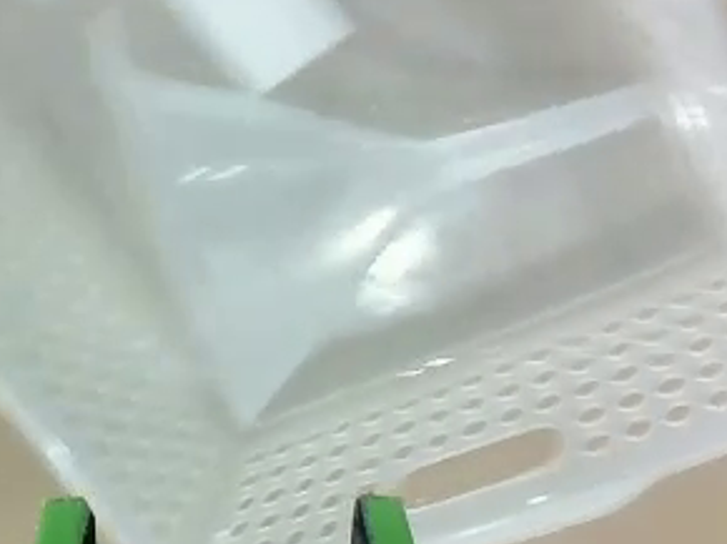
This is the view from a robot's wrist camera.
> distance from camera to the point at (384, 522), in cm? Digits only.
14.1
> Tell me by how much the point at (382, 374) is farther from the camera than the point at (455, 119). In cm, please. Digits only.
4.4
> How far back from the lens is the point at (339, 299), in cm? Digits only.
30.4
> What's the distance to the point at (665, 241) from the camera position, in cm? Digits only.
28.0
